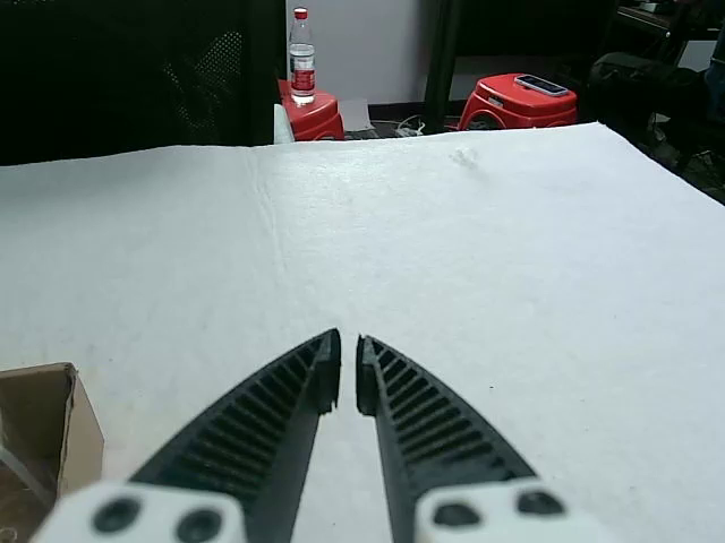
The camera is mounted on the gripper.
What's the camera's distance to the point at 404,483? A rough figure will do. Spell it out.
Nine centimetres

Say how far the point at 404,483 is from the point at 293,481. A rough figure will do. Spell it out.
Three centimetres

How distant is the point at 534,103 from the point at 420,95? A rough figure will do. Spell it out.
Seventy-nine centimetres

